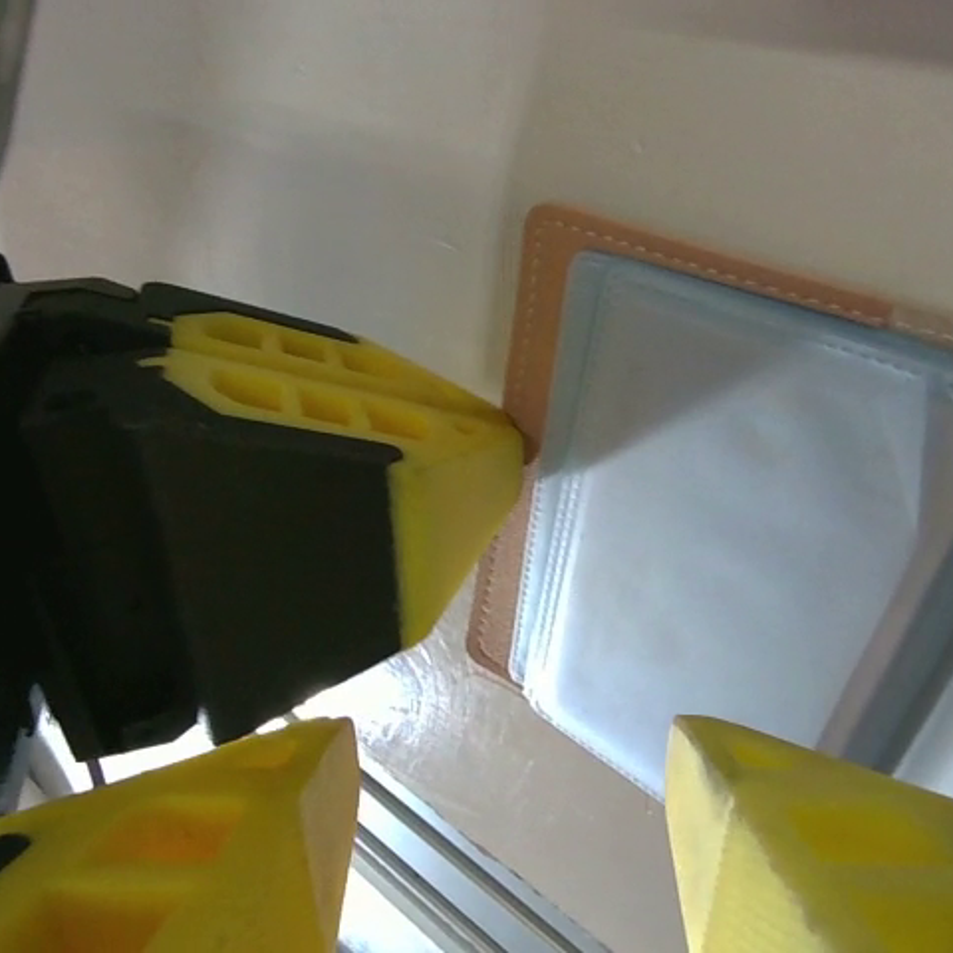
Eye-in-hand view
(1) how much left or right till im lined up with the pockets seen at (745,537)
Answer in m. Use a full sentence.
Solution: The sideways correction needed to align the end effector with the pockets seen at (745,537) is 0.034 m right.
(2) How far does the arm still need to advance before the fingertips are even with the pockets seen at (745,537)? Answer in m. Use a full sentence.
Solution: Along the tool axis, the pockets seen at (745,537) sits beyond the tool tip by 0.031 m.
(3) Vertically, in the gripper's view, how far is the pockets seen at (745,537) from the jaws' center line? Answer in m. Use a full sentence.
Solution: The up/down move of the end effector in its own frame that lines it up with the pockets seen at (745,537) is 0.012 m up.
